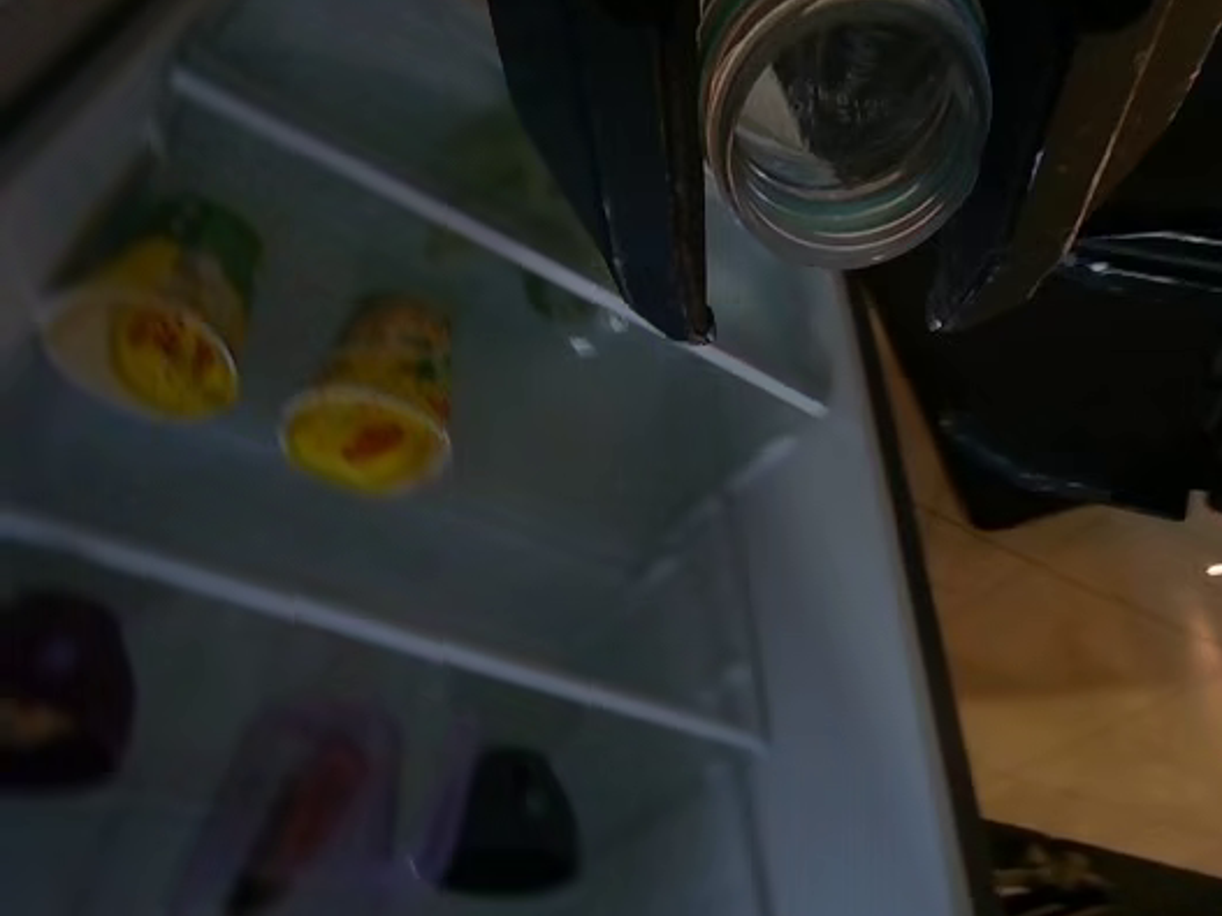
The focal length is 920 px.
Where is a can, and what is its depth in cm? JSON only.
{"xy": [365, 427], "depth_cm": 53.0}
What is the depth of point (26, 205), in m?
0.360
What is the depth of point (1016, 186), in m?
0.080
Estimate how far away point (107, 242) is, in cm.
46.3
